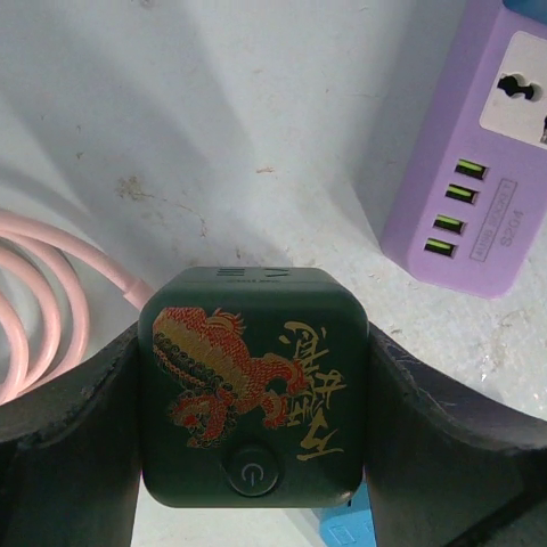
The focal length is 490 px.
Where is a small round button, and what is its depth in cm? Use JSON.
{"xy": [252, 462], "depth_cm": 11.6}
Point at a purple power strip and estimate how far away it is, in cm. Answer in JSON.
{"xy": [471, 262], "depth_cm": 19.3}
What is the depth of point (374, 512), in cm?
11.2
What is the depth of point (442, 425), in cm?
7.2
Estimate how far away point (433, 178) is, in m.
0.184
